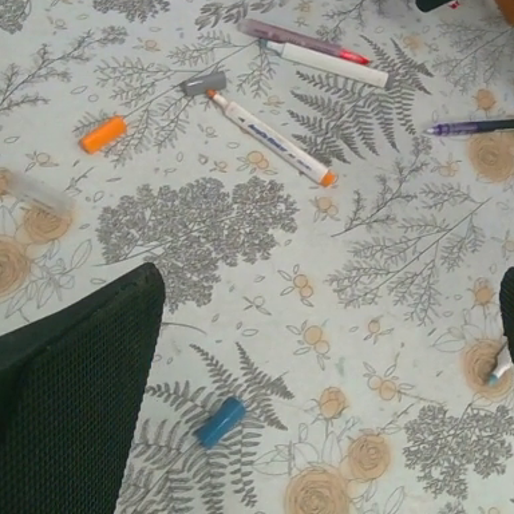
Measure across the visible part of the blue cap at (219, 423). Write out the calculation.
Physical span ≈ 3.2 cm
Edge pixels: (200, 443), (241, 402)
Apparent span = sqrt((241 - 200)^2 + (443 - 402)^2) = 58 px
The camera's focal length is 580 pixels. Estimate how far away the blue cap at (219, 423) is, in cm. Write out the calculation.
Depth = focal length * physical span / apparent span = 580 * 3.2 / 58 = 32.0 cm
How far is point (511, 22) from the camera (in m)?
0.540
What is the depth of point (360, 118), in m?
0.454
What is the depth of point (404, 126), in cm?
46.4
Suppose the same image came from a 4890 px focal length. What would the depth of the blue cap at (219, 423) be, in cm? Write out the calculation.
Depth = focal length * physical span / apparent span = 4890 * 3.2 / 58 = 269.8 cm
